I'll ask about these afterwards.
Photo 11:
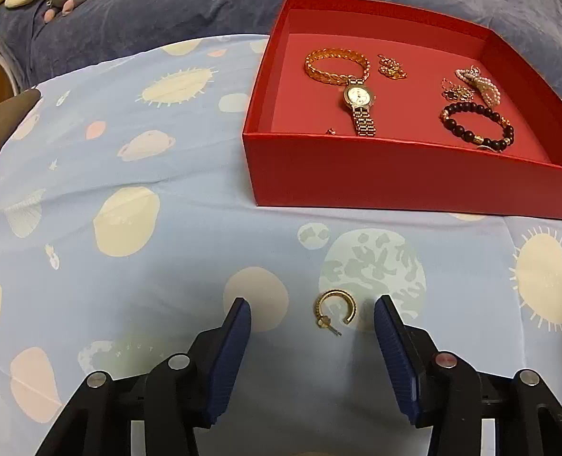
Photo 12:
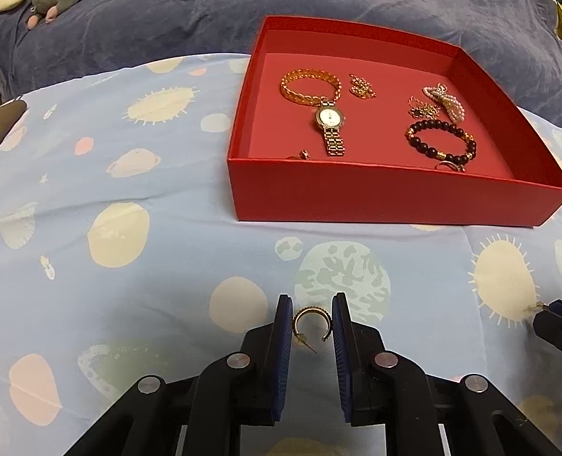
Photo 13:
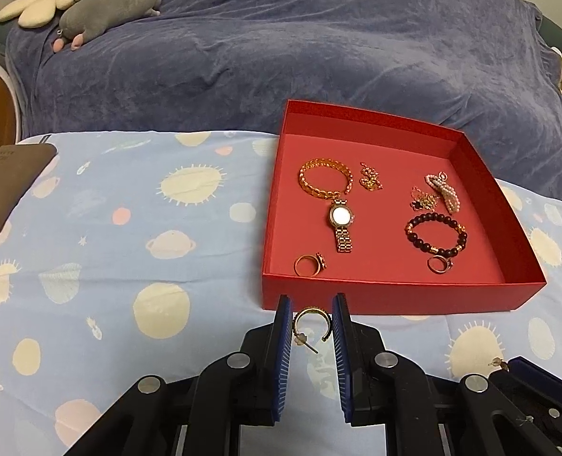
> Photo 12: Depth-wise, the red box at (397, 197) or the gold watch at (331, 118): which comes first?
The red box.
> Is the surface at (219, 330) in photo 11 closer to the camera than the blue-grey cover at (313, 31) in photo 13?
Yep.
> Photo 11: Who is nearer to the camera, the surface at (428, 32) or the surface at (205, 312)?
The surface at (205, 312).
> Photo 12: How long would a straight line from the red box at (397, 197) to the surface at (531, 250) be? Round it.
13 cm.
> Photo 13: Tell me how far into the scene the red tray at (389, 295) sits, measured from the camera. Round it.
18 cm.
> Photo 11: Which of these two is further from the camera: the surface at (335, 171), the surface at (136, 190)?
The surface at (136, 190).
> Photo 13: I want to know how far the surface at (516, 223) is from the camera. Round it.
22 cm.
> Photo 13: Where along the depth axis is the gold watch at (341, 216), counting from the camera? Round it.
26 cm.
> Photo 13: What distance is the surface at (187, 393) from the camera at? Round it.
7 cm.
